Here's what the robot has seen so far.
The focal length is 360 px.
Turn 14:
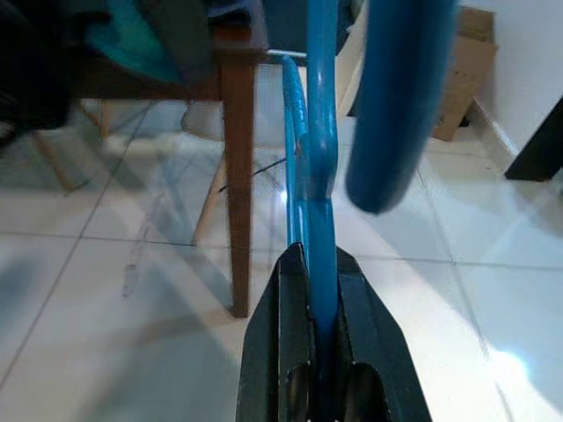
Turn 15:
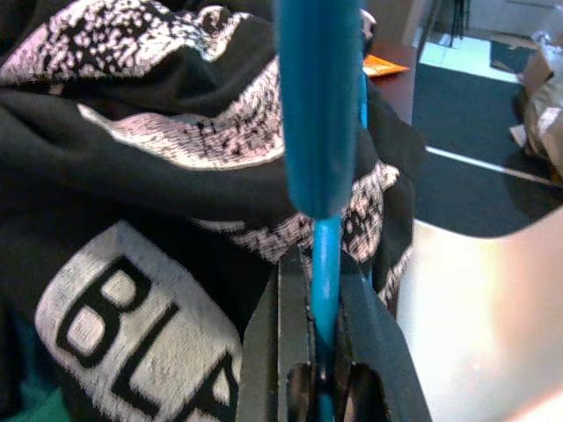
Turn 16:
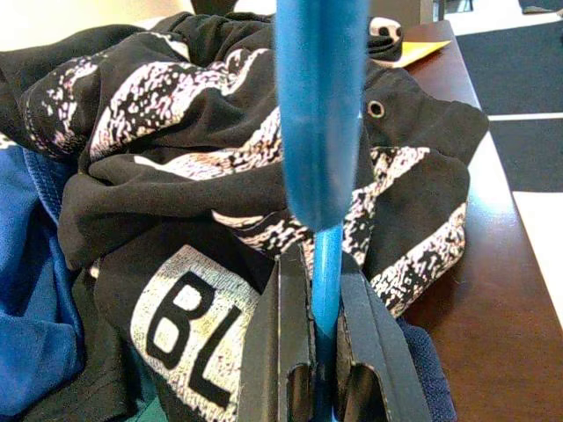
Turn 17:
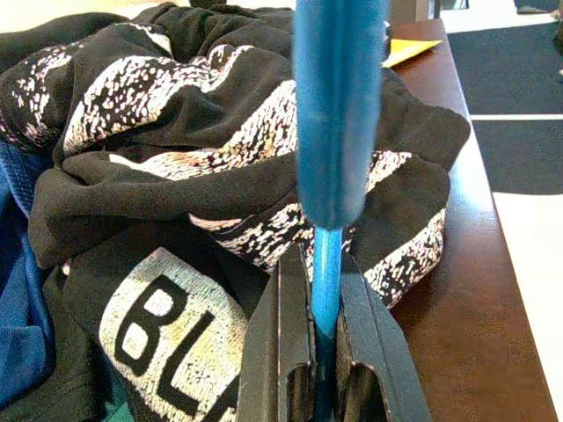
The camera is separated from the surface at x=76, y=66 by 158 millimetres.
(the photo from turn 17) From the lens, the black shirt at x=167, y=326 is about 121 millimetres away.
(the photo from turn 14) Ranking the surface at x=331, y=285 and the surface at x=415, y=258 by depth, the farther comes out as the surface at x=415, y=258.
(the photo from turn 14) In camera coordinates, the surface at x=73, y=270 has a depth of 1014 millimetres.
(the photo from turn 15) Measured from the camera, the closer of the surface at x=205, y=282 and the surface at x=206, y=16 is the surface at x=205, y=282.
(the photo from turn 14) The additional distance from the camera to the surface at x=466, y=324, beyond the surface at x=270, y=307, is 806 millimetres.
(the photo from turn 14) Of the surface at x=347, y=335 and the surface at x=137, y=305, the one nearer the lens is the surface at x=347, y=335.
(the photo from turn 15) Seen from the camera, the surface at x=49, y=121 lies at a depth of 123 millimetres.
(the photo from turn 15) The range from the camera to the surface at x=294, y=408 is 63 millimetres.
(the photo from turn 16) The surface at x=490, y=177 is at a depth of 232 millimetres.
